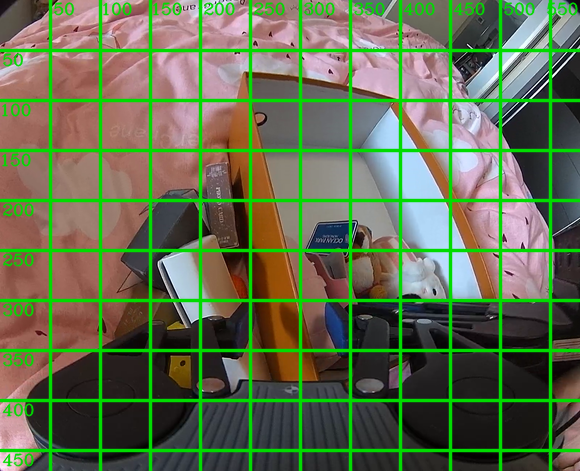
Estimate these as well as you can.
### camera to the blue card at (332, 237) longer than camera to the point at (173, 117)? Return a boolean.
false

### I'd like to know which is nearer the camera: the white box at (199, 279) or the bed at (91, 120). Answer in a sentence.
The white box is in front.

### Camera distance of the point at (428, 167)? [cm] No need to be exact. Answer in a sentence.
That's 26cm.

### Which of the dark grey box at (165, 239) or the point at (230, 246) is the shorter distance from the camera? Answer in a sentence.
It's the dark grey box at (165, 239).

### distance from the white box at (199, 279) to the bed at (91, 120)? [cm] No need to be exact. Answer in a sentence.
I'd say 25cm.

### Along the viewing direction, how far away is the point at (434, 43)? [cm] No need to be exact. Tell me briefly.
Depth: 85cm.

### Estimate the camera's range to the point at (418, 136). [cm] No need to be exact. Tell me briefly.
Maybe 26cm.

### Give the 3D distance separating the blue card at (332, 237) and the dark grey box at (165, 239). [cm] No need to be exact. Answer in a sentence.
I get 13cm.

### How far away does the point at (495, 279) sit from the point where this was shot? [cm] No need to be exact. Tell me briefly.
Close to 24cm.

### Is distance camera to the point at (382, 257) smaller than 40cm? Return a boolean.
true

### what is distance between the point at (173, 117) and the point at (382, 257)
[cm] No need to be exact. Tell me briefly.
Around 28cm.

